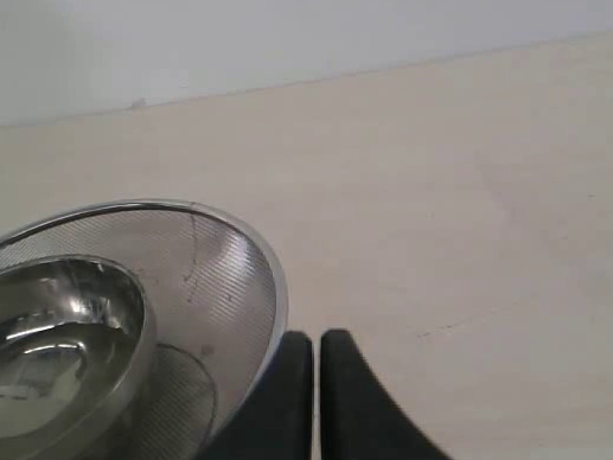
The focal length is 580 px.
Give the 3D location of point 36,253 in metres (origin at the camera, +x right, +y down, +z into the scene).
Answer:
(-0.166, 0.014, 0.367)

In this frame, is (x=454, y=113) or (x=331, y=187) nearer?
(x=331, y=187)

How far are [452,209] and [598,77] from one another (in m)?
0.252

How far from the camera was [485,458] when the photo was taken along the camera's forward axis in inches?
10.88

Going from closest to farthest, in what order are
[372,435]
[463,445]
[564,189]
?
1. [372,435]
2. [463,445]
3. [564,189]

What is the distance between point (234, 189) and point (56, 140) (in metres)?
0.269

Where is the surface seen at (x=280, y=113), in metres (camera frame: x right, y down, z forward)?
(-0.028, -0.125, 0.620)

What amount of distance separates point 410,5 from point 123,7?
0.996 feet

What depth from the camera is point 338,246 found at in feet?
1.386

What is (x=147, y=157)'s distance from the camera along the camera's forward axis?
0.588 m

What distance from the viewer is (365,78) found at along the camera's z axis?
65.3 cm

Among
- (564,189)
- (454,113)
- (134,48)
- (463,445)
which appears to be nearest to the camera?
(463,445)

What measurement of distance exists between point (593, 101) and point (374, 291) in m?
0.305

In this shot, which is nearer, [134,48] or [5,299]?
[5,299]

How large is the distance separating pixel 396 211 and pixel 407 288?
0.085 meters

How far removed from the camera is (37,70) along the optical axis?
667 millimetres

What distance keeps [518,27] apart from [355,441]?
0.648 meters

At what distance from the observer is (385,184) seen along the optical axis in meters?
0.476

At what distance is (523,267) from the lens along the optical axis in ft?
1.219

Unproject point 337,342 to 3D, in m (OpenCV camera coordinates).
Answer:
(0.006, 0.022, 0.113)

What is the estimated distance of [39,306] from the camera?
357 millimetres

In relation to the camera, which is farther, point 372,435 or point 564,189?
point 564,189

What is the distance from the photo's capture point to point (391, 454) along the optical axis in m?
0.074
